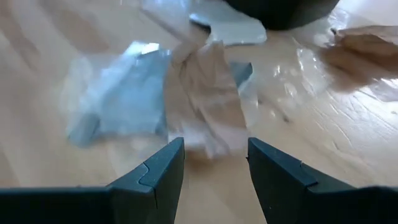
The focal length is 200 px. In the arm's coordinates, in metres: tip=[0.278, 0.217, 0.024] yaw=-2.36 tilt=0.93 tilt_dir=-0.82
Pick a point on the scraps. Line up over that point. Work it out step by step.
Scraps: pixel (155, 93)
Where the gripper would land: (211, 169)
Offset right in the picture ≈ -0.047 m
Offset up in the picture ≈ 0.066 m
Picture right, in the arm's axes = (cos(yaw), sin(yaw)) = (cos(-2.36), sin(-2.36)) = (-0.710, -0.704)
Picture up, in the arm's axes = (-sin(yaw), cos(yaw)) = (0.704, -0.710)
Move = offset right × picture right + offset up × picture up = -0.047 × (-0.710, -0.704) + 0.066 × (0.704, -0.710) = (0.080, -0.014) m
New position = tip + move = (0.278, 0.217) + (0.080, -0.014) = (0.358, 0.203) m
Length of the move = √(0.080² + (-0.014)²) = 0.081 m
Lined up already (within 0.02 m)? 0.081 ≥ 0.02, so no
